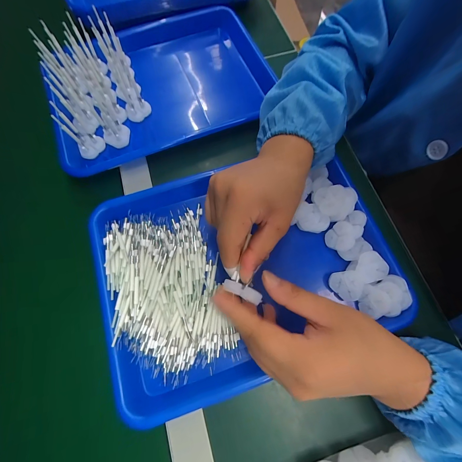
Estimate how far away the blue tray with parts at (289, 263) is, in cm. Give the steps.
Edges: (112, 384), (403, 271)
Physical span ≈ 37.2 cm
Span in pixels = sqrt((403 - 112)^2 + (384 - 271)^2) = 312 px
Focal length ≈ 240 px
Distance = focal length * physical span / span in pixels = 240 * 37.2 / 312 = 28.6 cm
